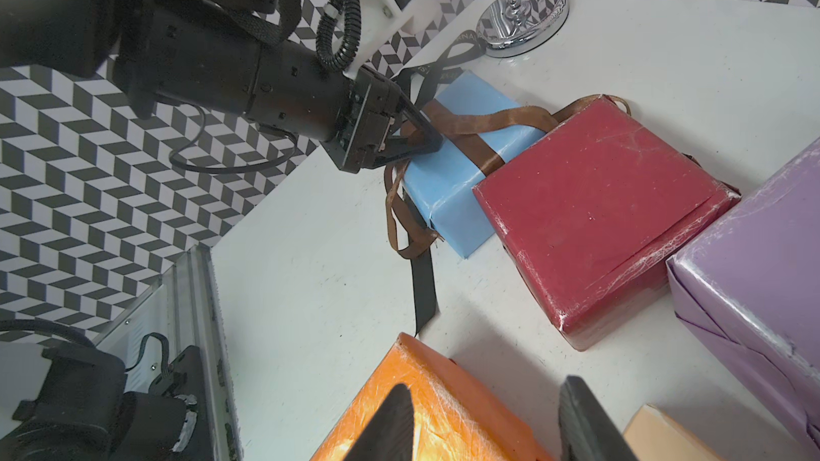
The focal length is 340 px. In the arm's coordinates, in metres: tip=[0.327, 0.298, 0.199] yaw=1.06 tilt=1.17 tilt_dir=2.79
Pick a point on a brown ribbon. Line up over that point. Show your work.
Brown ribbon: at (462, 129)
Where the gripper would land: (566, 457)
Gap right in the picture ≈ -0.042 m
Gap up in the picture ≈ 0.241 m
Picture right, in the arm's axes = (cos(yaw), sin(yaw)) = (cos(1.06), sin(1.06)) = (0.489, 0.872)
Picture up, in the arm's axes = (-sin(yaw), cos(yaw)) = (-0.872, 0.489)
Move = gap right · picture right + gap up · picture up = -0.042 · (0.489, 0.872) + 0.241 · (-0.872, 0.489) = (-0.231, 0.081) m
Goal = tip + move = (0.327, 0.298) + (-0.231, 0.081) = (0.096, 0.379) m
Distance to move = √((-0.231)² + 0.081²) = 0.245 m
Lined up already (within 0.02 m)? 0.245 ≥ 0.02, so no
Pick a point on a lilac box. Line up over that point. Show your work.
Lilac box: at (799, 285)
Where the gripper would land: (566, 457)
Gap right in the picture ≈ 0.135 m
Gap up in the picture ≈ 0.057 m
Picture right, in the arm's axes = (cos(yaw), sin(yaw)) = (cos(1.06), sin(1.06)) = (0.489, 0.872)
Picture up, in the arm's axes = (-sin(yaw), cos(yaw)) = (-0.872, 0.489)
Move = gap right · picture right + gap up · picture up = 0.135 · (0.489, 0.872) + 0.057 · (-0.872, 0.489) = (0.016, 0.146) m
Goal = tip + move = (0.327, 0.298) + (0.016, 0.146) = (0.343, 0.444) m
Distance to move = √(0.016² + 0.146²) = 0.147 m
Lined up already (within 0.02 m)? 0.147 ≥ 0.02, so no
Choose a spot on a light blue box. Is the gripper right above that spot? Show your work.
Light blue box: at (441, 177)
Where the gripper would land: (566, 457)
Gap right in the picture ≈ -0.065 m
Gap up in the picture ≈ 0.193 m
Picture right, in the arm's axes = (cos(yaw), sin(yaw)) = (cos(1.06), sin(1.06)) = (0.489, 0.872)
Picture up, in the arm's axes = (-sin(yaw), cos(yaw)) = (-0.872, 0.489)
Move = gap right · picture right + gap up · picture up = -0.065 · (0.489, 0.872) + 0.193 · (-0.872, 0.489) = (-0.200, 0.038) m
Goal = tip + move = (0.327, 0.298) + (-0.200, 0.038) = (0.127, 0.336) m
Distance to move = √((-0.200)² + 0.038²) = 0.204 m
Lined up (within 0.02 m)? 0.204 ≥ 0.02, so no
